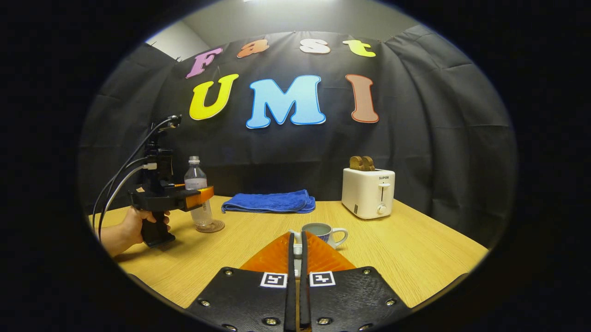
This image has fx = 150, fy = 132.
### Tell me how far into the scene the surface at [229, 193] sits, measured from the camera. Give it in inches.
26.7 in

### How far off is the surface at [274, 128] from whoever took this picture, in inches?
24.1 in

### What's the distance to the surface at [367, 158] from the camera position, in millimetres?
465 mm

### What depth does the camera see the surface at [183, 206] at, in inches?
8.6 in

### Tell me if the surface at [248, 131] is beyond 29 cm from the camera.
yes

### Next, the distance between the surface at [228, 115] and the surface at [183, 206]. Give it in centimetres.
55.5 cm

